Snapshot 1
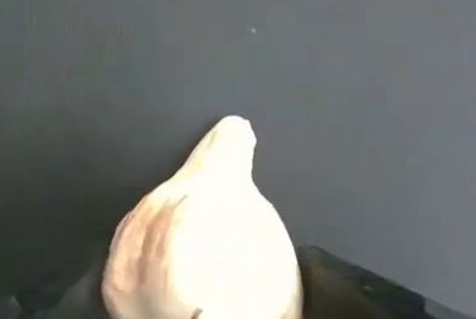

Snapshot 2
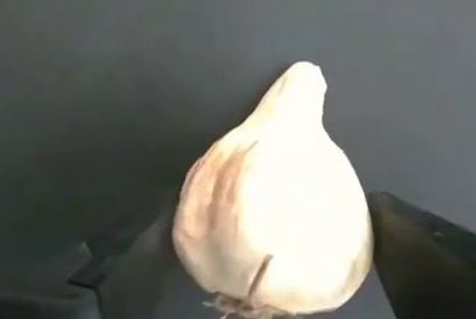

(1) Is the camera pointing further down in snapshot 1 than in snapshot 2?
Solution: no
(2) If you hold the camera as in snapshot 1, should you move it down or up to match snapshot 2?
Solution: down
